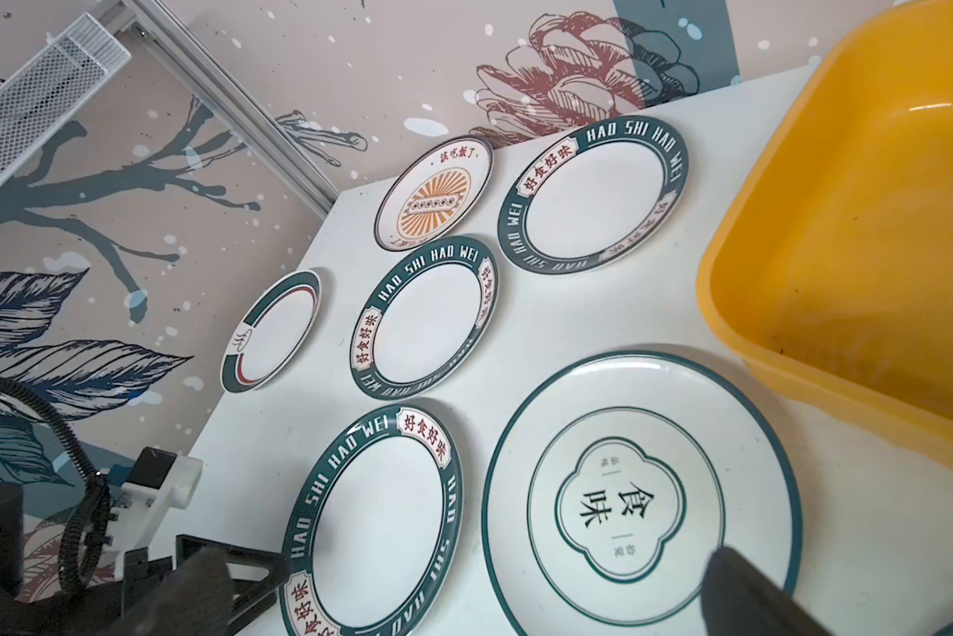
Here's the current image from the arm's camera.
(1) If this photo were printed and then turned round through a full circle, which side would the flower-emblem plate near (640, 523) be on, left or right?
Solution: right
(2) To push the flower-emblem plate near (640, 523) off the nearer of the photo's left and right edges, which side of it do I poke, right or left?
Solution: left
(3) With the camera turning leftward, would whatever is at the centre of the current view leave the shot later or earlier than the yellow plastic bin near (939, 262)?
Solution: later
